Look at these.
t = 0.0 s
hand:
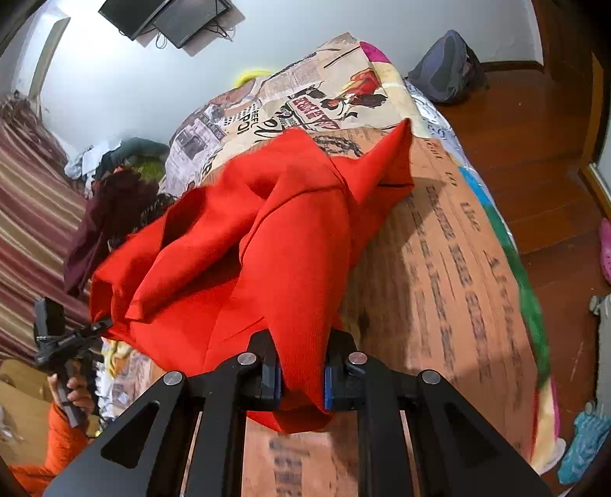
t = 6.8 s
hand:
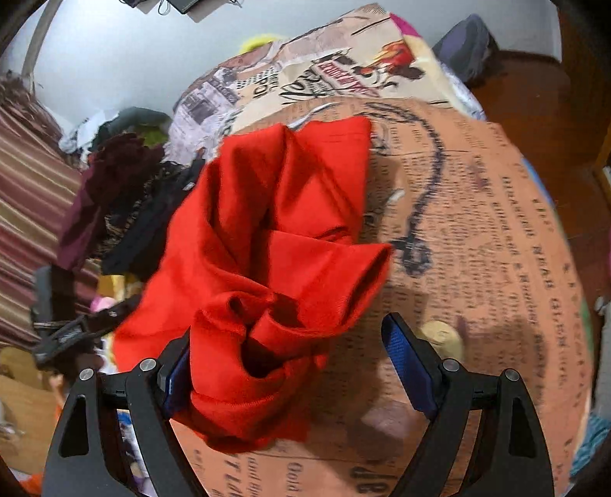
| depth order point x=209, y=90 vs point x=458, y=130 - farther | point x=209, y=90 |
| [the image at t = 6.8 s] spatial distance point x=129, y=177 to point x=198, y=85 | 47.9 centimetres |
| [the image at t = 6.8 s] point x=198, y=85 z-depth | 56.3 centimetres |
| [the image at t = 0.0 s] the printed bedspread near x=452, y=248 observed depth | 15.9 centimetres |
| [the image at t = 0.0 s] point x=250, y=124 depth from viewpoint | 57.9 centimetres |
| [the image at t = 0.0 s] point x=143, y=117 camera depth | 123.9 centimetres |
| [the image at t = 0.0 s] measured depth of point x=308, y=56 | 53.2 centimetres |
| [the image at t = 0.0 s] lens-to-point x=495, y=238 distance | 14.9 centimetres |
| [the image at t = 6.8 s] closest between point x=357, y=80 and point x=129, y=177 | point x=129, y=177 |
